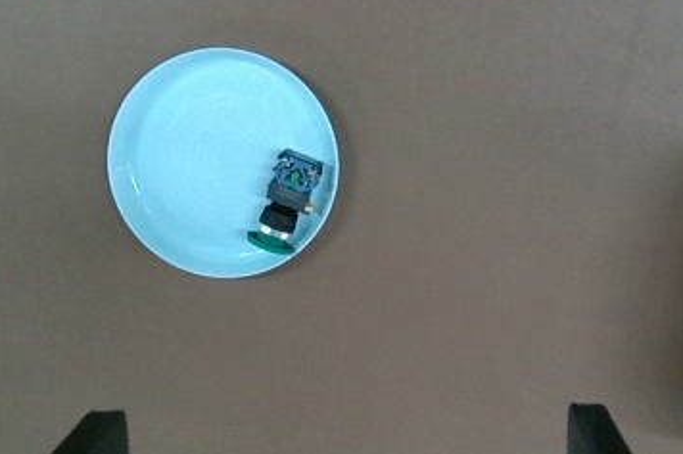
Input: Not the length, the width: how wide is the blue plate? In centimeters, please. Digits only.
Output: 18.7
Input: Guess how far the green switch is from the lens. In centimeters, please. Digits only.
Output: 58.0
